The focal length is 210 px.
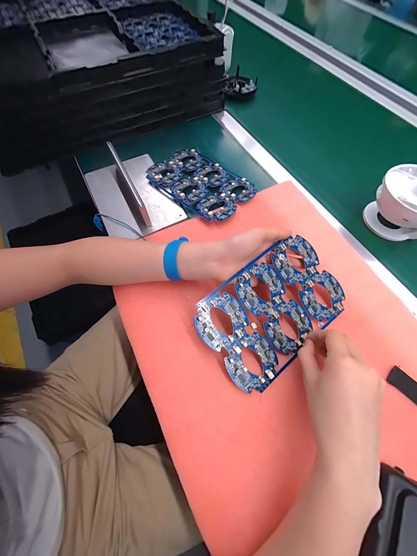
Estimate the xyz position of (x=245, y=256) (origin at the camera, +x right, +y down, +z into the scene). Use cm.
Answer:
(4.9, -2.8, 27.1)

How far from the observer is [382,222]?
0.40m

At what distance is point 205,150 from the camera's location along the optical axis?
47.1 centimetres

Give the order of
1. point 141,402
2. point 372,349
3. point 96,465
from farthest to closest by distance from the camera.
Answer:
1. point 141,402
2. point 96,465
3. point 372,349

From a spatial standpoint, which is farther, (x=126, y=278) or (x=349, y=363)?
(x=126, y=278)

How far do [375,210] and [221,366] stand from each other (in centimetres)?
41.4

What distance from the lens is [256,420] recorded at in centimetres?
24.8

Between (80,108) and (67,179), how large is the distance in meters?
1.36

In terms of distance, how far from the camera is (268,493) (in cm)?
21.7

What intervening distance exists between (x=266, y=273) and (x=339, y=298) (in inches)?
4.61

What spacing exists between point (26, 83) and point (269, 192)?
1.535 feet

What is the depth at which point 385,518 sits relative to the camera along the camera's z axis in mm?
202

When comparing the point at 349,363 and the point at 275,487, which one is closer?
the point at 349,363

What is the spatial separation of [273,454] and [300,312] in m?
0.17

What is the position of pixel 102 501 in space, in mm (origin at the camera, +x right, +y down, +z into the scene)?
(-178, 374, 344)

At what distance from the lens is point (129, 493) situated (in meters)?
0.37

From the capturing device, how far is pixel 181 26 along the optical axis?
18.68 inches

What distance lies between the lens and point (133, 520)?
352mm

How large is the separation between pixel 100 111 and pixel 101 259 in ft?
1.12

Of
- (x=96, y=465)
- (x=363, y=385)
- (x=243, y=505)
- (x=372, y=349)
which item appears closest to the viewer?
(x=363, y=385)

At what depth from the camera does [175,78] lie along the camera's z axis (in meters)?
0.42

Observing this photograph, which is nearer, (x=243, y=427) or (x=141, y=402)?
(x=243, y=427)

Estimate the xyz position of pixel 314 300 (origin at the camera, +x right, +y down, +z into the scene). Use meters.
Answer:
(0.152, 0.033, 0.295)
